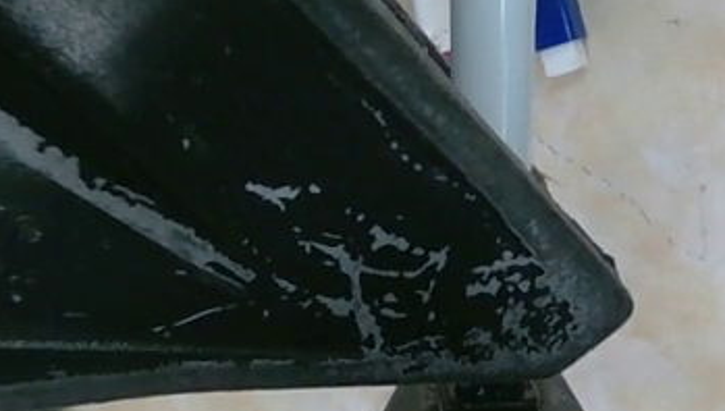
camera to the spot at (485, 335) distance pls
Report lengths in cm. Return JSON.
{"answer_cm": 8.6}
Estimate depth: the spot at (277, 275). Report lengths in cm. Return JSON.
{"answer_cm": 7.8}
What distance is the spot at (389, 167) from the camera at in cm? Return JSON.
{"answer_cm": 7.5}
